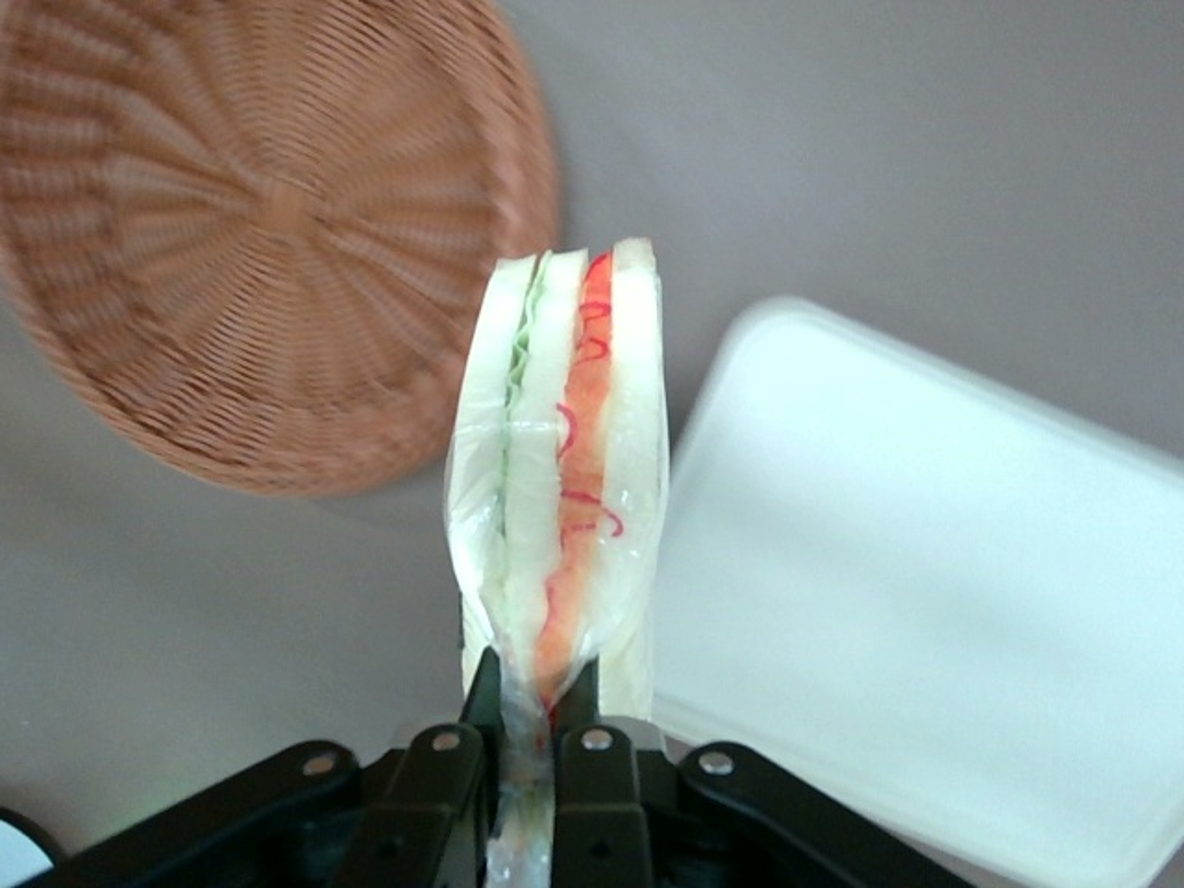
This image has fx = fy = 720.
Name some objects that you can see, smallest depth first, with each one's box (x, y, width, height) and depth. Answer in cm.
1. brown wicker basket: [0, 0, 557, 494]; 38.7 cm
2. white plastic tray: [655, 300, 529, 588]; 41.4 cm

